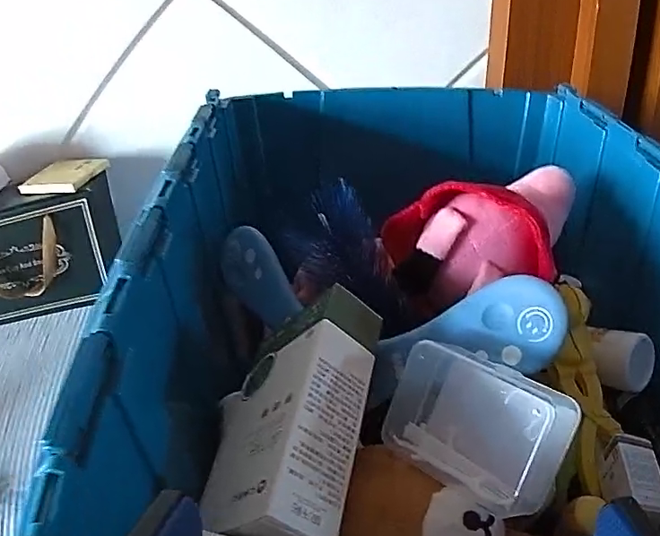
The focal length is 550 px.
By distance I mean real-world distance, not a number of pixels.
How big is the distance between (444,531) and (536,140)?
0.52m

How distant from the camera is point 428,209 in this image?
1.166 feet

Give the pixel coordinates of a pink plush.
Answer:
(485, 246)

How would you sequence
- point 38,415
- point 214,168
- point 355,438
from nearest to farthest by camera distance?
1. point 355,438
2. point 214,168
3. point 38,415

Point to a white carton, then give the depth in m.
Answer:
[297,434], 0.225 m

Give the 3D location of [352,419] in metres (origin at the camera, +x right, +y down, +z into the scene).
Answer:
(0.010, 0.071, 0.250)

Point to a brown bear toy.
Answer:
(440,523)

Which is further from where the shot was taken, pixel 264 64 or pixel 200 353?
pixel 264 64

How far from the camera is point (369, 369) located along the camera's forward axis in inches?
10.89

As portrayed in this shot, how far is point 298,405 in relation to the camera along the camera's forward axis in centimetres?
23.5

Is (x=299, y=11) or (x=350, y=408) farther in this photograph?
(x=299, y=11)

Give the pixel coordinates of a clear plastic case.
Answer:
[485, 425]

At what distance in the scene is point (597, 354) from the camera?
1.221 ft

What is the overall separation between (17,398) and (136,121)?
17.12 inches

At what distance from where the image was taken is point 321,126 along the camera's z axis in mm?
600

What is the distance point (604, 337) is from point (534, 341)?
0.15 m

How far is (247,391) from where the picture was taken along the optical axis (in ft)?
0.97

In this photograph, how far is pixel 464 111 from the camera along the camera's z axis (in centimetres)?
59.7

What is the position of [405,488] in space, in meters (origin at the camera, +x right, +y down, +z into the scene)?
(0.034, 0.101, 0.235)

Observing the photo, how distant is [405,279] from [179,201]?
6.13 inches

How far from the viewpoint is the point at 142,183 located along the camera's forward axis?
0.84 metres
